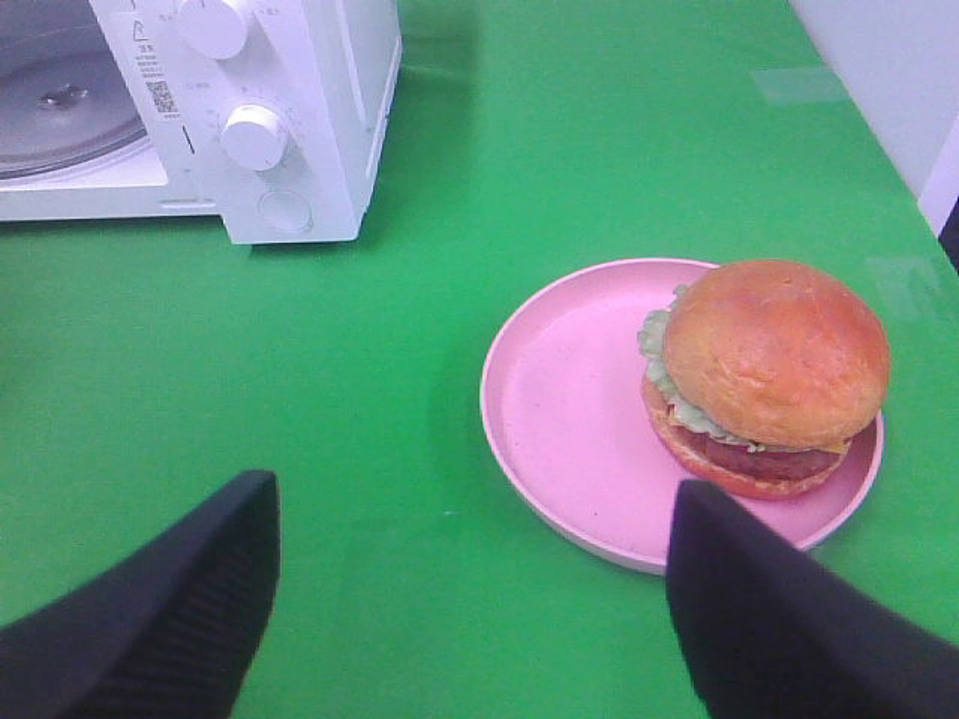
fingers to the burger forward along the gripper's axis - 20 cm
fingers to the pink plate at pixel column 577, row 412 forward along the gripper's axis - 28 cm
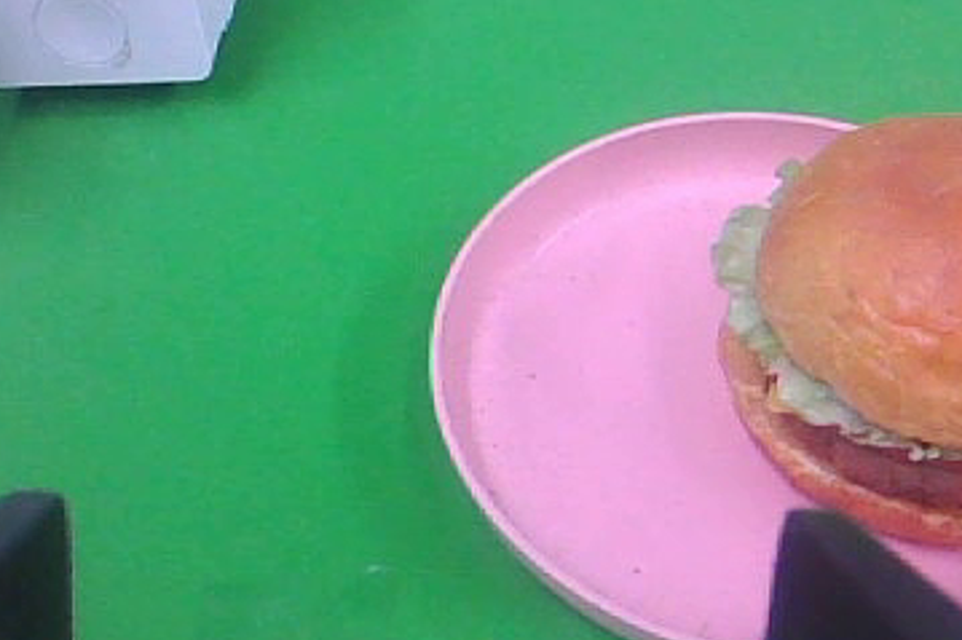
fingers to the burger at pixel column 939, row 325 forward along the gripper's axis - 20 cm
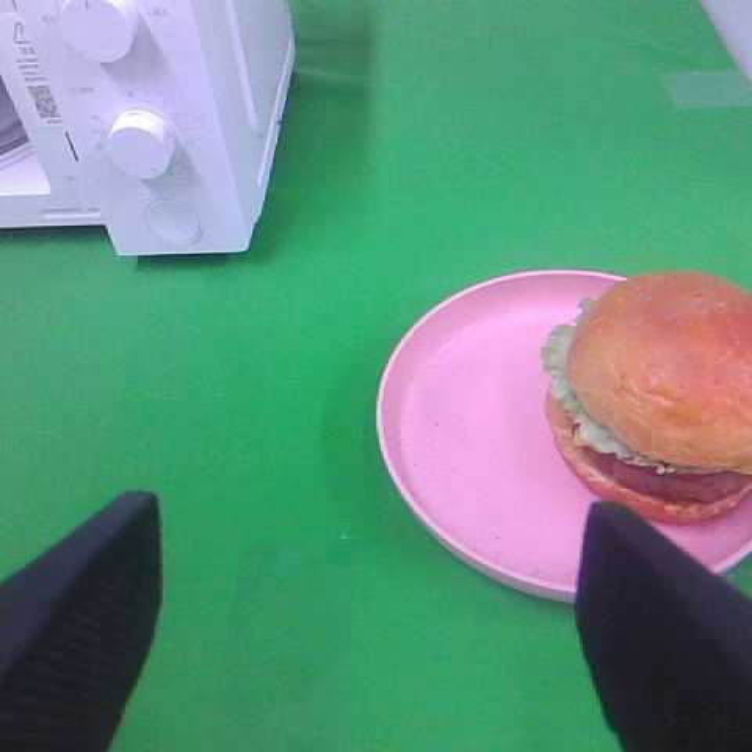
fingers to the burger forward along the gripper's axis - 20 cm
